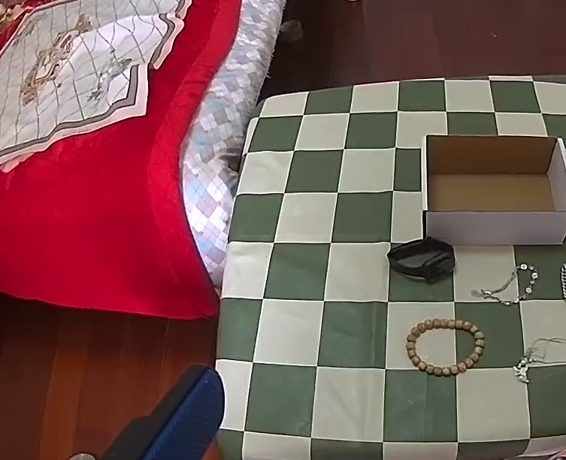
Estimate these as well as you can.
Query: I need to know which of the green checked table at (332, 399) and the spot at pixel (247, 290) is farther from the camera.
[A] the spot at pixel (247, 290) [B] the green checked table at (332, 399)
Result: A
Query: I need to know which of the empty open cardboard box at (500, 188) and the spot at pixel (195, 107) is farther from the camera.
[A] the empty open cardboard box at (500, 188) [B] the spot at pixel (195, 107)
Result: B
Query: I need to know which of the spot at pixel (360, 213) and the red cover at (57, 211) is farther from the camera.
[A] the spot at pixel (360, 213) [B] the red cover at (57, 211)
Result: B
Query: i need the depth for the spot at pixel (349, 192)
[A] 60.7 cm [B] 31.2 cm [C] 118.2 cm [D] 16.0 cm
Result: A
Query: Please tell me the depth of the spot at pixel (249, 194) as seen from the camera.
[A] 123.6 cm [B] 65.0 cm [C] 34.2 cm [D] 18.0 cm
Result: B
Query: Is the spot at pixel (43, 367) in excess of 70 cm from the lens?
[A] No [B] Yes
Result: B
